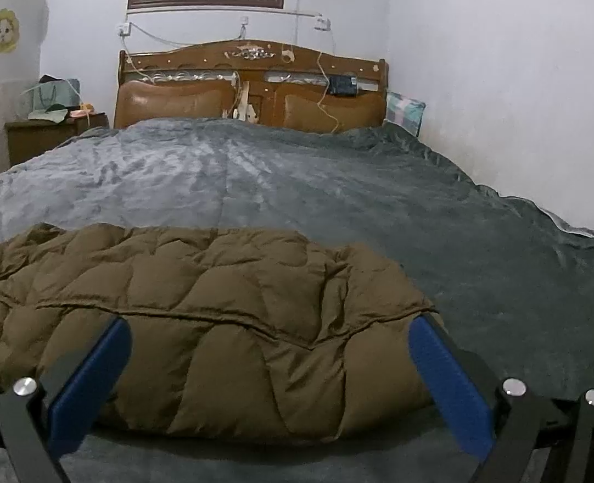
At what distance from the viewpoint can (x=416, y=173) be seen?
4.172ft

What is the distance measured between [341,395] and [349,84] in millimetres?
2158

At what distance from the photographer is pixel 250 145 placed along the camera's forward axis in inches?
58.96

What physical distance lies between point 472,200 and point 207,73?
1806 mm

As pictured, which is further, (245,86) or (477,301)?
(245,86)

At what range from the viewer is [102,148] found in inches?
50.55

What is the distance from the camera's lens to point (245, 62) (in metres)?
1.984

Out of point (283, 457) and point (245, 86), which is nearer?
point (283, 457)

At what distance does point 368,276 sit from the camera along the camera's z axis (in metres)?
0.350

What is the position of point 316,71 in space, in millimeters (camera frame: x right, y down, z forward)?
(146, -1115, 2043)

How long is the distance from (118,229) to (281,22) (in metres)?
2.128

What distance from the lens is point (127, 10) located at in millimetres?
1770

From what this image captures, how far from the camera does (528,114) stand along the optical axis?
94.5 centimetres

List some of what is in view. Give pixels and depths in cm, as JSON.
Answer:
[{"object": "grey plush bedspread", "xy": [267, 186], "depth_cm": 96.7}, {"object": "brown quilted puffer jacket", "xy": [184, 322], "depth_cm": 24.6}, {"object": "wooden headboard", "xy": [251, 86], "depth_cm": 199.9}]

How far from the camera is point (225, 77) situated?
78.27 inches

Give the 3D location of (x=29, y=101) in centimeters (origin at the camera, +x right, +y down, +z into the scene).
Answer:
(-199.8, -102.6, 178.9)

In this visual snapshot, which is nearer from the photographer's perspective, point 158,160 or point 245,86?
point 158,160

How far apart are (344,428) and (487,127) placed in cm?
136.2
